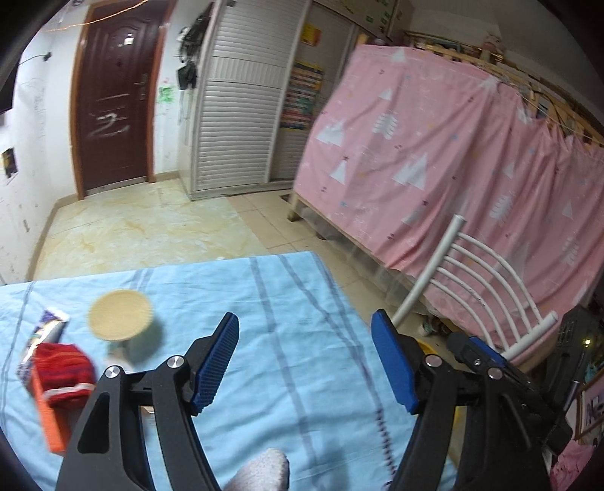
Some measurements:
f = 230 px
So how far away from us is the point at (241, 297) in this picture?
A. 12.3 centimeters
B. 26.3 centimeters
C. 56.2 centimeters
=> B
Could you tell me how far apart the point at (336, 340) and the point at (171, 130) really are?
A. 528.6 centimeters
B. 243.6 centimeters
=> B
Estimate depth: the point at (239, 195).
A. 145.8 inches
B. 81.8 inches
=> B
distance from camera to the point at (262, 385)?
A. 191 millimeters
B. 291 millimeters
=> A
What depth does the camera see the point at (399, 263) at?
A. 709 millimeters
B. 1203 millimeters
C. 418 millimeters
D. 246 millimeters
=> B
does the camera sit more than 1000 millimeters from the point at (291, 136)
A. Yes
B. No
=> A
